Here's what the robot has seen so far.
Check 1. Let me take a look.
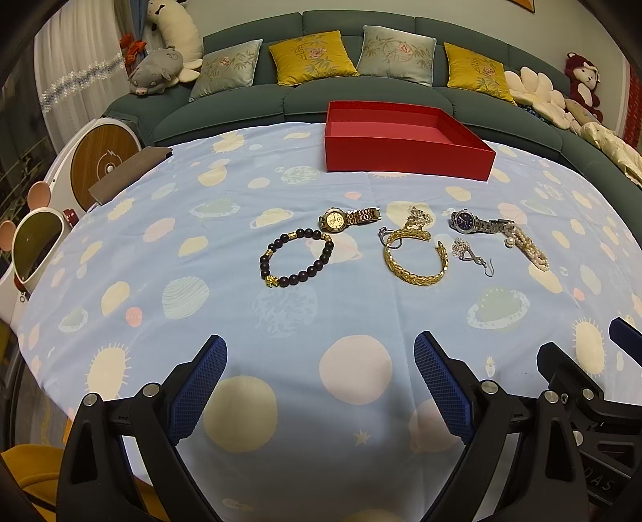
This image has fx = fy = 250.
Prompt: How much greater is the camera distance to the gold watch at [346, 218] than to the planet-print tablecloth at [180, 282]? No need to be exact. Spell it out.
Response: thirty-three millimetres

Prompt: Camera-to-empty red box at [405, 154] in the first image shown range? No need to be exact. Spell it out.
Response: two hundred eighty millimetres

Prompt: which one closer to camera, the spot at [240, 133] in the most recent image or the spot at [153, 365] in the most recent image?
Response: the spot at [153, 365] in the most recent image

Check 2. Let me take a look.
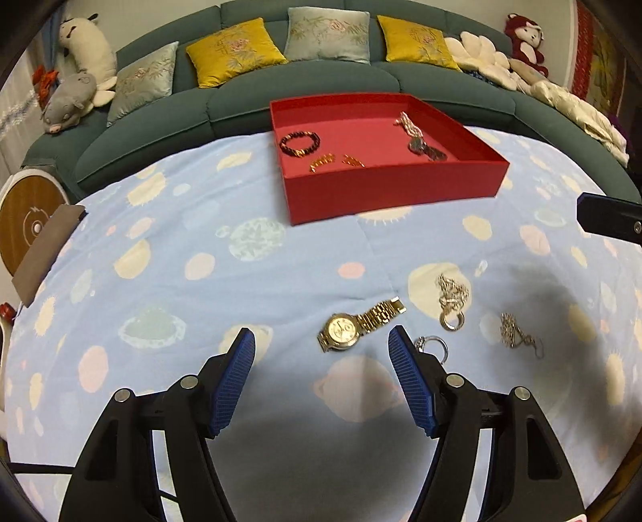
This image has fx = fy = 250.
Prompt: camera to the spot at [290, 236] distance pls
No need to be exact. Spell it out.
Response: two hundred eight millimetres

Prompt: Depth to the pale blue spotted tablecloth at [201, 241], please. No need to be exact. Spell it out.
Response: two hundred eleven millimetres

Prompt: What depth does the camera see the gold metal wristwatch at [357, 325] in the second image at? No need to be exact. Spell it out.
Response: one hundred forty-nine millimetres

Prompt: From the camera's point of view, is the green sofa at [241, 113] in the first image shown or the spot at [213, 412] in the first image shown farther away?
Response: the green sofa at [241, 113] in the first image shown

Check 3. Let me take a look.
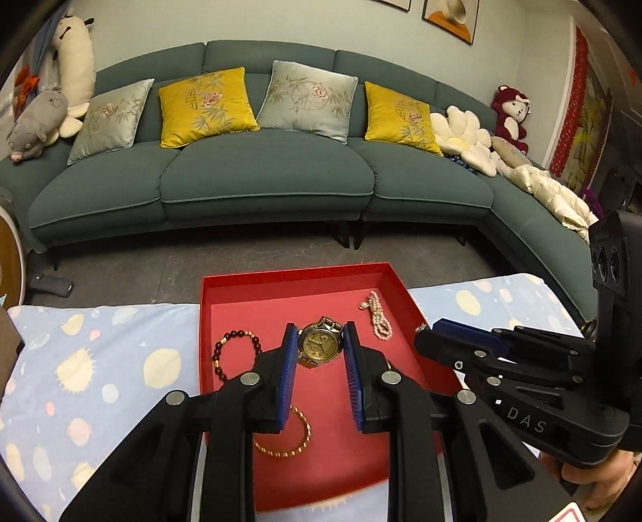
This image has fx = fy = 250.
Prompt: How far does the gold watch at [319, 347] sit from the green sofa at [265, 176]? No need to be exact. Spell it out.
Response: six hundred seventy-six millimetres

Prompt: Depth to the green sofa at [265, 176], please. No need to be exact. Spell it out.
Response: six hundred ninety-three millimetres

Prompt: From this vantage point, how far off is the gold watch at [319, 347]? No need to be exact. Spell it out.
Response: one hundred nineteen millimetres

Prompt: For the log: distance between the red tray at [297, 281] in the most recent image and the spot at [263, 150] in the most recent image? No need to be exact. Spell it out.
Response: six hundred thirty-eight millimetres

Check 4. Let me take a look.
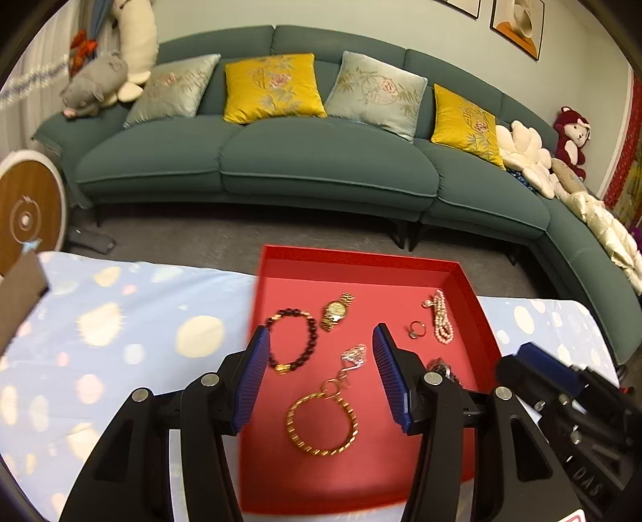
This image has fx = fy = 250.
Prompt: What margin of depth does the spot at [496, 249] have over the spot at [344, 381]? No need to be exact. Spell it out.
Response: nine hundred seventeen millimetres

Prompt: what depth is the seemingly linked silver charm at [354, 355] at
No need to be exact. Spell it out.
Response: two hundred thirty-two millimetres

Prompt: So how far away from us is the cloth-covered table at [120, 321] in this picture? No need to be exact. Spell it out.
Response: two hundred six millimetres

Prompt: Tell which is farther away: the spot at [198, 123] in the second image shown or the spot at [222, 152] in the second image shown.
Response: the spot at [198, 123] in the second image shown

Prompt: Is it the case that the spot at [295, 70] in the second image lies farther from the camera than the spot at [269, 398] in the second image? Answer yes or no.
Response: yes

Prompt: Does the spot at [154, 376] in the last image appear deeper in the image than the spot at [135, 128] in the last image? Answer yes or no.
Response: no

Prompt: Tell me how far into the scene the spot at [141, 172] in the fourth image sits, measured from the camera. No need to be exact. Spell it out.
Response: six hundred nineteen millimetres

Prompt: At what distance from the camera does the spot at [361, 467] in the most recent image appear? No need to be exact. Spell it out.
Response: one hundred fifty-seven millimetres

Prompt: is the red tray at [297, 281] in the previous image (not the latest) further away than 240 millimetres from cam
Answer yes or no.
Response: yes

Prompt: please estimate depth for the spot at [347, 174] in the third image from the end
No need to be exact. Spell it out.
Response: one hundred eighty-one millimetres

